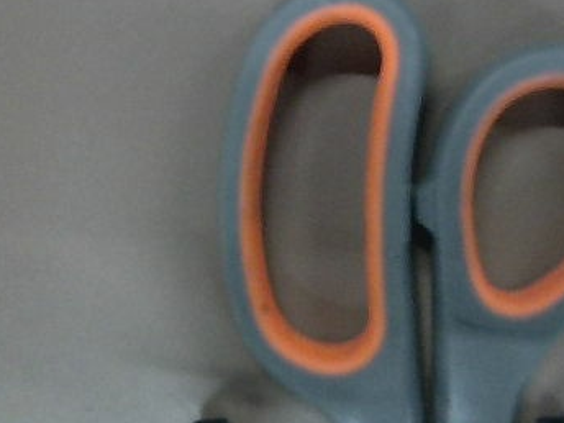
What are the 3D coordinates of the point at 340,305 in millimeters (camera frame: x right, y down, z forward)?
(11, 18, 147)

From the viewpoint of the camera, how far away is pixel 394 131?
5.19 inches

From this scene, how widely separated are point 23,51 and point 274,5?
0.05m

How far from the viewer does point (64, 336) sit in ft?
0.50

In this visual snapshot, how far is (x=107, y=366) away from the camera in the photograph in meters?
0.15

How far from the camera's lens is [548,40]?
0.14 metres

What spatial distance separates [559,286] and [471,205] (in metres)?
0.02

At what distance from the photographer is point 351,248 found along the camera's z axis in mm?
145

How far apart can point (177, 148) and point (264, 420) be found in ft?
0.18

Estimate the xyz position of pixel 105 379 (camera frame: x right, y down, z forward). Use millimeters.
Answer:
(-35, 33, 154)

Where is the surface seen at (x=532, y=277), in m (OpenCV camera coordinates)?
(0.047, 0.013, 0.142)

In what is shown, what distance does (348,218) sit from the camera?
0.14 meters

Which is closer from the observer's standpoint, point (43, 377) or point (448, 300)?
point (448, 300)

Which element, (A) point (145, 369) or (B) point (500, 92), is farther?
(A) point (145, 369)

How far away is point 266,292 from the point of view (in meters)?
0.14

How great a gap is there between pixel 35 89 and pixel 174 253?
4.1 centimetres

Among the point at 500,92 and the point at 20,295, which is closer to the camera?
the point at 500,92

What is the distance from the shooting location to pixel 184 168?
0.479 feet

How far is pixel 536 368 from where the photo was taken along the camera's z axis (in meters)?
0.14

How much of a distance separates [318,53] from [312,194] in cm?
2.6
